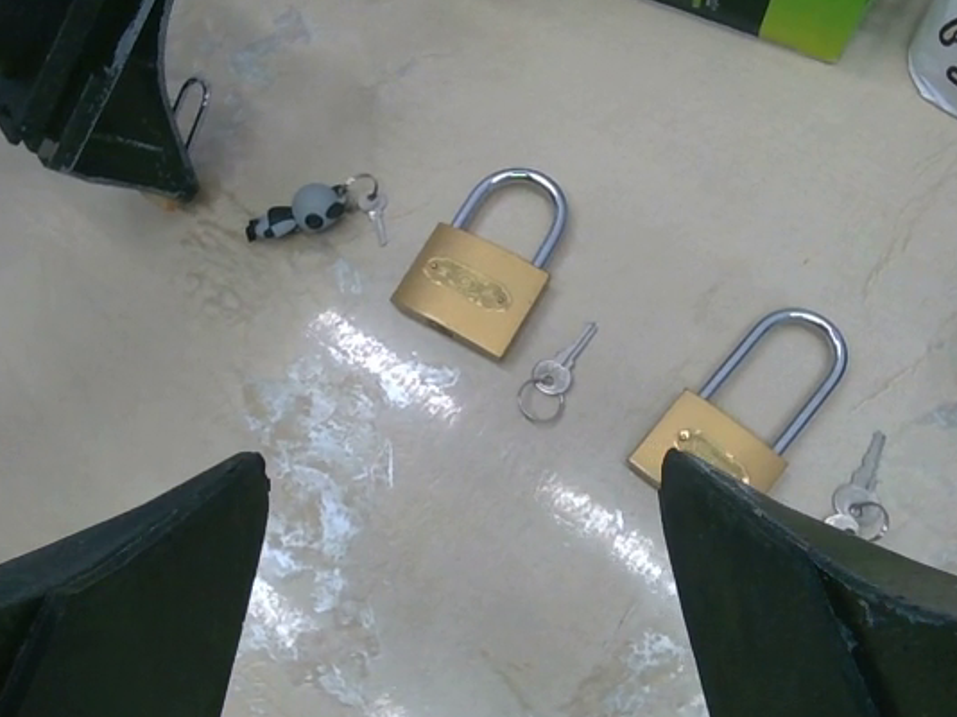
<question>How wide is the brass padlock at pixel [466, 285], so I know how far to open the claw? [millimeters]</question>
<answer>64 millimeters</answer>
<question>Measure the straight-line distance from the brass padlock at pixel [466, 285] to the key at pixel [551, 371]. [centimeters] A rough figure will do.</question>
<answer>6 centimeters</answer>
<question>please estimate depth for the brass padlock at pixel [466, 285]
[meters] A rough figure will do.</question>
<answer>0.36 meters</answer>
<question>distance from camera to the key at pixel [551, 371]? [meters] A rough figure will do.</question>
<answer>0.35 meters</answer>
